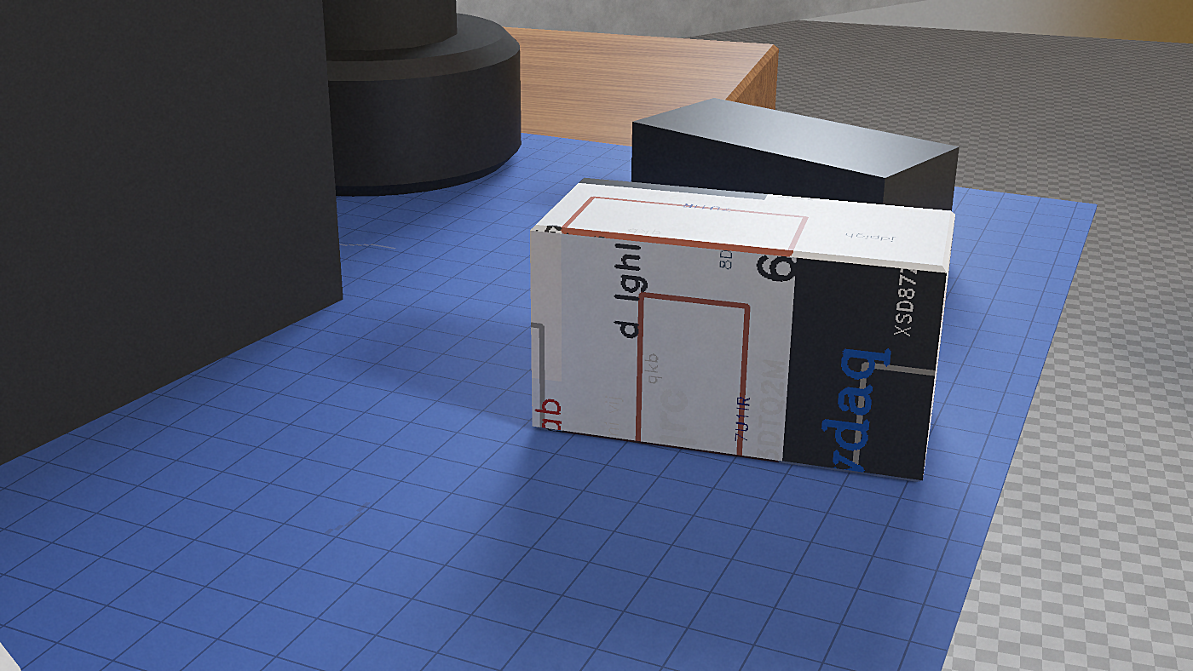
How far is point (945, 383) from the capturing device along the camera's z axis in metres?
0.254

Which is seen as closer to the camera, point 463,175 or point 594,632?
point 594,632

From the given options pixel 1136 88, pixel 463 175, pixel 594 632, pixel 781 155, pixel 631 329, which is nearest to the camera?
pixel 594 632

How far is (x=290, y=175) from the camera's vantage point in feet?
0.878

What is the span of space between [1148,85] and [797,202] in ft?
12.855

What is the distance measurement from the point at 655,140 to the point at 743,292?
4.44 inches

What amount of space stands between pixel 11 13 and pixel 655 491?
0.400 feet

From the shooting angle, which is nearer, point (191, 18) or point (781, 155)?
point (191, 18)

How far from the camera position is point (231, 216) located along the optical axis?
256 mm

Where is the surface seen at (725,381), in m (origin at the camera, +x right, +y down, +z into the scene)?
(0.021, 0.007, 0.221)

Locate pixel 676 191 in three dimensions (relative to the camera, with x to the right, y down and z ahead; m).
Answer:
(0.014, -0.025, 0.238)

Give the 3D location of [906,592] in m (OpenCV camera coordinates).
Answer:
(0.043, 0.036, 0.191)

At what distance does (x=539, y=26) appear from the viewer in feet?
13.119

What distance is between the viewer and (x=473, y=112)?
356mm

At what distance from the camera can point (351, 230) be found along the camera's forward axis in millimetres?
331

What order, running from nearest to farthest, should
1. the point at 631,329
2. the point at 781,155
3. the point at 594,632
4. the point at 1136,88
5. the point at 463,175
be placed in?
1. the point at 594,632
2. the point at 631,329
3. the point at 781,155
4. the point at 463,175
5. the point at 1136,88

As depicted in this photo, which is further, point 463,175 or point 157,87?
point 463,175

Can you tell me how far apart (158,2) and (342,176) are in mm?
120

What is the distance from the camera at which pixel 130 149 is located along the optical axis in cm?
23.2

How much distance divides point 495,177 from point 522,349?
0.378 feet

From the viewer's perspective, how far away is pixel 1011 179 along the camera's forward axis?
2963mm

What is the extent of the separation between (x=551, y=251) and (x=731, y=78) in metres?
0.284

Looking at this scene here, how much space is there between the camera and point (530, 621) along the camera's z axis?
18.4cm
